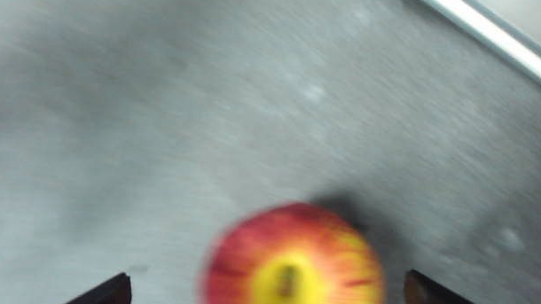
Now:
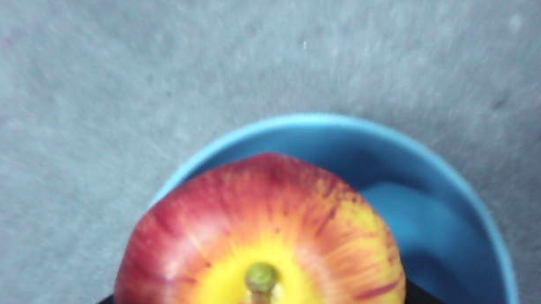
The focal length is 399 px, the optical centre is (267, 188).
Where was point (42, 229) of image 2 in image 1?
out of view
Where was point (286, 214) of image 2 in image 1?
moved
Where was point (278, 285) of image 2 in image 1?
moved
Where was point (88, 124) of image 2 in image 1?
out of view
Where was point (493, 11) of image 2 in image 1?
out of view
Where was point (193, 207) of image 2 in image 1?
moved
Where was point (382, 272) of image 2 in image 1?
moved
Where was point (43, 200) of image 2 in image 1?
out of view
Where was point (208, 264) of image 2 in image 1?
moved
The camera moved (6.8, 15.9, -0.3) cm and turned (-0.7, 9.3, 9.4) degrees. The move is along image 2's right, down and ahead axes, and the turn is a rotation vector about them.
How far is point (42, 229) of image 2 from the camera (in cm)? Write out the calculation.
In image 1: out of view, so can't triangulate
Estimated depth: about 18.8 cm
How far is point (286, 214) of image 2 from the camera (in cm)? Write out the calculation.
In image 1: it moved, so can't triangulate
Estimated depth: about 8.5 cm
